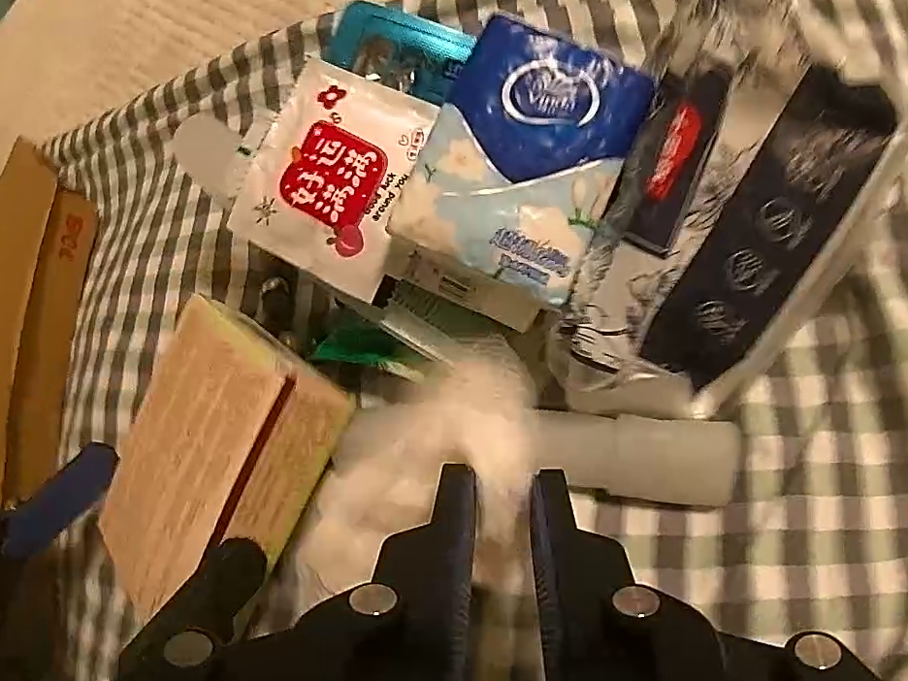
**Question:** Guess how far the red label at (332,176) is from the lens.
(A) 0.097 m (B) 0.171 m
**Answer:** B

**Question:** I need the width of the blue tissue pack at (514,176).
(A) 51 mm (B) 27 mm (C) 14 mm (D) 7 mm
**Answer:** A

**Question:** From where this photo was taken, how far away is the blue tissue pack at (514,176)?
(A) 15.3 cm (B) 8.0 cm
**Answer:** A

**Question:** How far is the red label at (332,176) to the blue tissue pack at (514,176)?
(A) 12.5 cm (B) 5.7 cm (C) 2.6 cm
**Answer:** B

